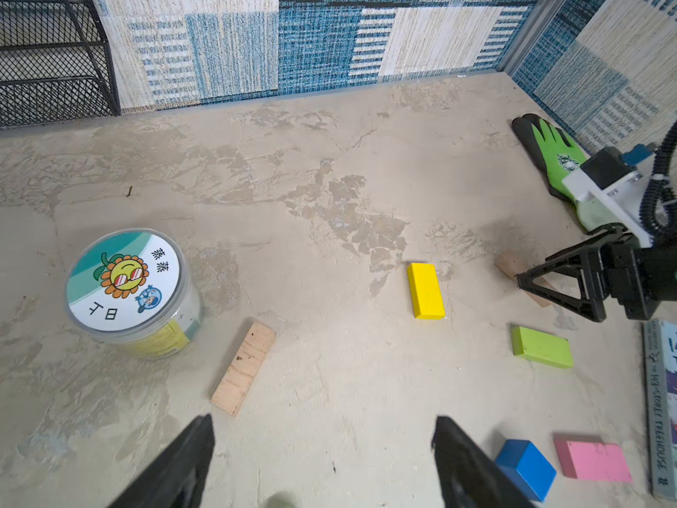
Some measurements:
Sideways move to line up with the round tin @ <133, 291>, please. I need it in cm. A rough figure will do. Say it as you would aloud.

Left fourteen centimetres.

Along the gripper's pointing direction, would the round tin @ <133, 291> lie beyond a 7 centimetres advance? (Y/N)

Y.

